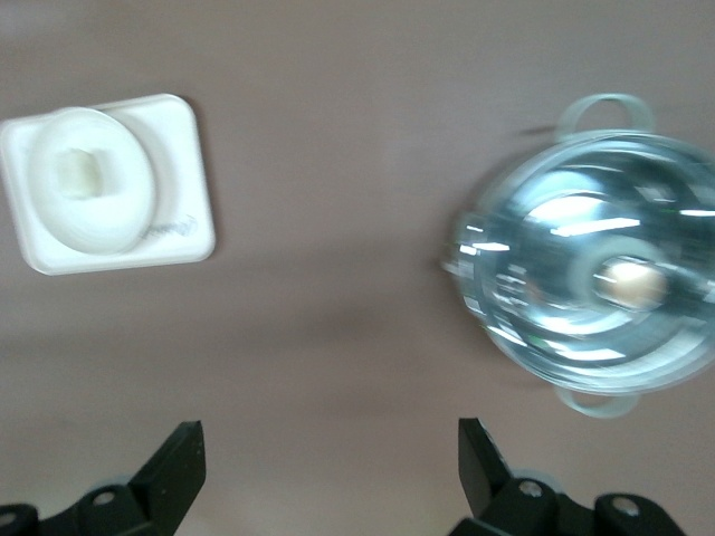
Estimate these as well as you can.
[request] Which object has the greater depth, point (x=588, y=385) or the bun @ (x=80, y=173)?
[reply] the bun @ (x=80, y=173)
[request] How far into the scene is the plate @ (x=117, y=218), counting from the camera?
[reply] 61 cm
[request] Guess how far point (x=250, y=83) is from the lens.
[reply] 54 cm
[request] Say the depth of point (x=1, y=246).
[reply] 66 cm
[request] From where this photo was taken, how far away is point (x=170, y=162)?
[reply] 58 cm
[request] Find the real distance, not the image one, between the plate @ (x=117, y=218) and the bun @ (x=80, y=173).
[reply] 8 cm
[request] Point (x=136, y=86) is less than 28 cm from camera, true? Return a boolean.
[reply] false
